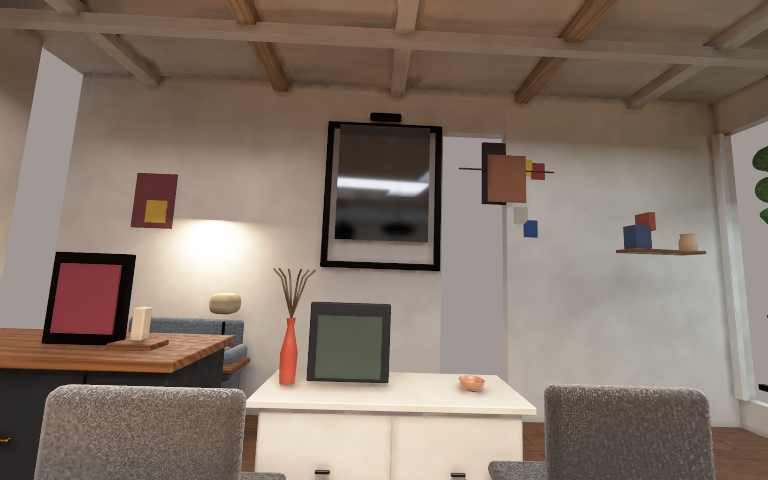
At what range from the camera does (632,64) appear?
253.2 cm

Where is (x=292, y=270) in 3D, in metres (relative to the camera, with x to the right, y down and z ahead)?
(-0.813, 0.271, 2.737)

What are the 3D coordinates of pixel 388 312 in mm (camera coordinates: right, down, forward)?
(21, 343, 1458)

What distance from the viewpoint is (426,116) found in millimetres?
2935

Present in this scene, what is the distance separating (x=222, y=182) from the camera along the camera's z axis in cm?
280.9

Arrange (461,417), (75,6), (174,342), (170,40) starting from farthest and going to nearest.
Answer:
(170,40) → (75,6) → (174,342) → (461,417)

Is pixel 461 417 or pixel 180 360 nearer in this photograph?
pixel 180 360

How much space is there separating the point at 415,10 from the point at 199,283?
269.7cm

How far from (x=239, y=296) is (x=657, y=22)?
3.64 m

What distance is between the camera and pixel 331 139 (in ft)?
9.34

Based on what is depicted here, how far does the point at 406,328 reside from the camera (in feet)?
8.88

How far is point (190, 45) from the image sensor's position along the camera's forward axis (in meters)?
2.50

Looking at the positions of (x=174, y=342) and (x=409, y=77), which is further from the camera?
(x=409, y=77)

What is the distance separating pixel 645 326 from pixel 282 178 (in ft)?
11.63

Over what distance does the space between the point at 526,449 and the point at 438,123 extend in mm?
2758

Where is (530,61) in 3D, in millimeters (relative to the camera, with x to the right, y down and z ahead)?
(1208, -1471, 2539)

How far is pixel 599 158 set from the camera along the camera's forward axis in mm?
2936

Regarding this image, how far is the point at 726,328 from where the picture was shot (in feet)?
9.14

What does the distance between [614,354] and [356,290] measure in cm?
235.6

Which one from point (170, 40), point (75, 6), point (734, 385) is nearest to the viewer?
point (75, 6)

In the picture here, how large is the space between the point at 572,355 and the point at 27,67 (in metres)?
5.03

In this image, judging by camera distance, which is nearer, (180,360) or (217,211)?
(180,360)

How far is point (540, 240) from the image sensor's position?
282.9 cm
